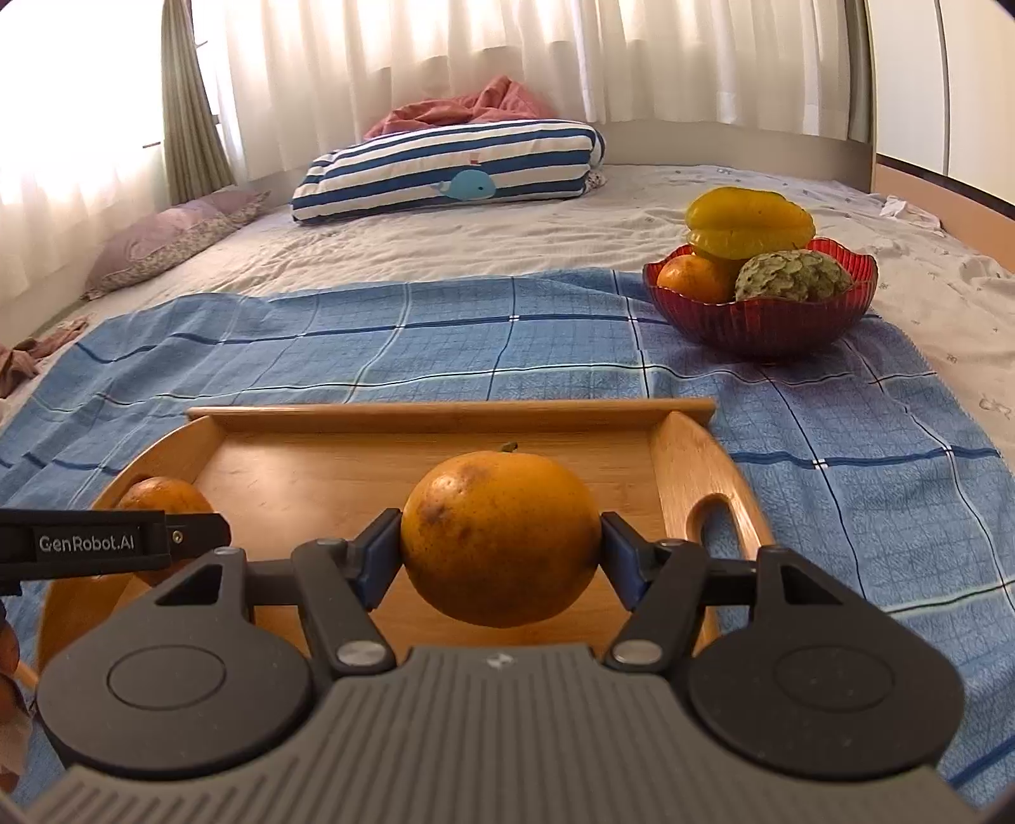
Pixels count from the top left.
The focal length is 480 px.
<question>If a cord tied at the lens exactly reached the starfruit located at (749, 222), would it be too short for the brighter orange located at (501, 527)?</question>
<answer>no</answer>
<question>Splitting the image down the middle, would the left piece hold more or less of the custard apple located at (793, 275) than the right piece?</question>
<answer>less</answer>
<question>Would you advise leaving a bigger empty area for the custard apple located at (793, 275) than for the striped whale pillow located at (444, 170) on a desk?</question>
<answer>no</answer>
<question>Suppose scene points in front of the lens get negative z values. Which object's z is the maximum of the two, the brighter orange located at (501, 527) or the starfruit located at (749, 222)?</question>
<answer>the brighter orange</answer>
<question>If this shot were printed on clear film and looked at from the front, would the brighter orange located at (501, 527) appear on the right or left of the custard apple located at (793, 275)?</question>
<answer>left</answer>
<question>To fill a windowsill from end to end, which would you need a greater number of, the striped whale pillow located at (444, 170) or the brighter orange located at (501, 527)?</question>
<answer>the brighter orange</answer>
